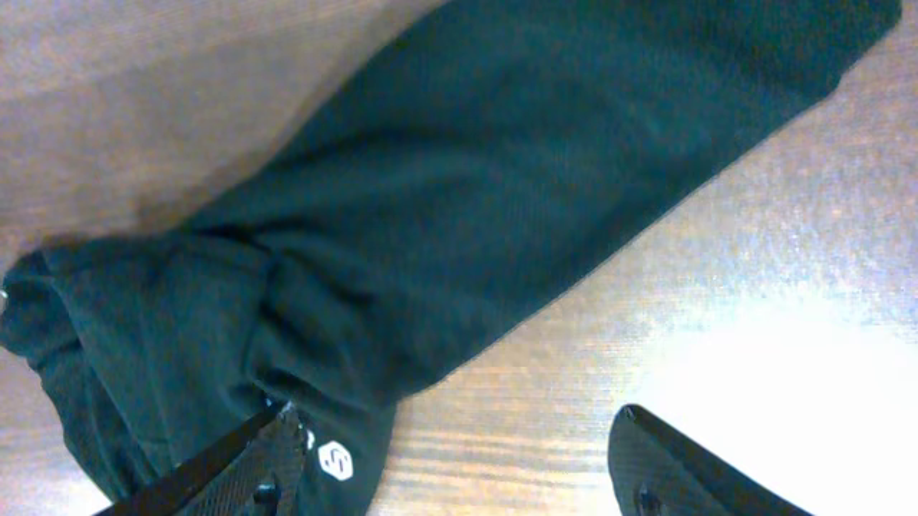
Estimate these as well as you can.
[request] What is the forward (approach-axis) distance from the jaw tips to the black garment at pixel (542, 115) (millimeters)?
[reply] approx. 160 mm
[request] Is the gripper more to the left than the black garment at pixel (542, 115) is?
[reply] yes
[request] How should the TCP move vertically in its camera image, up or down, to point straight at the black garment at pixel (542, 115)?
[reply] up
